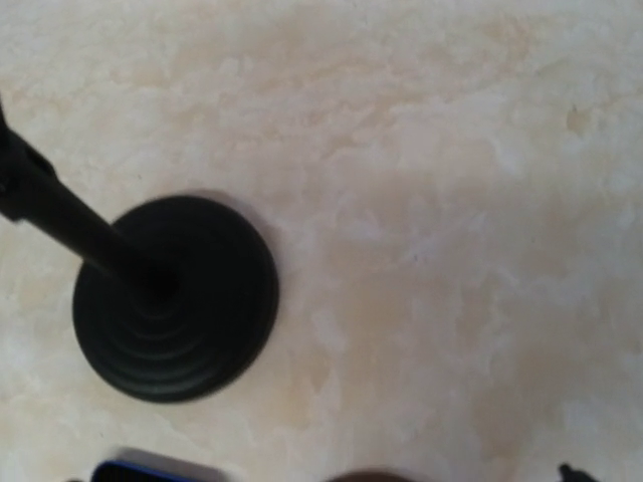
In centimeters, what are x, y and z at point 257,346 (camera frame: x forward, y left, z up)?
(24.3, 2.8, -5.1)

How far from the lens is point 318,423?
0.23 metres

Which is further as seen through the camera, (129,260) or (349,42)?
(349,42)

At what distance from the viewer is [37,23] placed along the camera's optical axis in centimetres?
37.4

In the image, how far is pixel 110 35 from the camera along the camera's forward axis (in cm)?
35.3

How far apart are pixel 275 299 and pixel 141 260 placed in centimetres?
7.0

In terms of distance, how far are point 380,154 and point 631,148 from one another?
0.15 meters

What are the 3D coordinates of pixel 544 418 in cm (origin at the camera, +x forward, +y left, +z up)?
(22.1, -10.7, -8.3)

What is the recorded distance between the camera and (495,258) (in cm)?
25.4

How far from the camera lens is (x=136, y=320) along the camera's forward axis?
245 millimetres

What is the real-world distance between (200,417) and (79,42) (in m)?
0.29

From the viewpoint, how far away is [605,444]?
0.21m

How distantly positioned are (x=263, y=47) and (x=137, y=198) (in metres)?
0.13

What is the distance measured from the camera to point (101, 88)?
33.3 centimetres

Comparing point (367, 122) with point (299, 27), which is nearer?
point (367, 122)

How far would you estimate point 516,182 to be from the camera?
10.55 inches

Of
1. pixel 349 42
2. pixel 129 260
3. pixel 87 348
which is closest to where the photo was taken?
pixel 129 260

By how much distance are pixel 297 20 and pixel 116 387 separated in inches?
10.10

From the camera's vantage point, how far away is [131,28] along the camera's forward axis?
35.3cm

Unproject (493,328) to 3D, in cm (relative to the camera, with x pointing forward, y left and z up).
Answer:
(24.0, -8.6, -4.3)

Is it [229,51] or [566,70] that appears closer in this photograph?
[566,70]

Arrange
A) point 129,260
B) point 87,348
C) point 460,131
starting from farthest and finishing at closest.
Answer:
point 460,131, point 87,348, point 129,260

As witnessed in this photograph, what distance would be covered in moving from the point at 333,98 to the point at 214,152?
3.07 inches
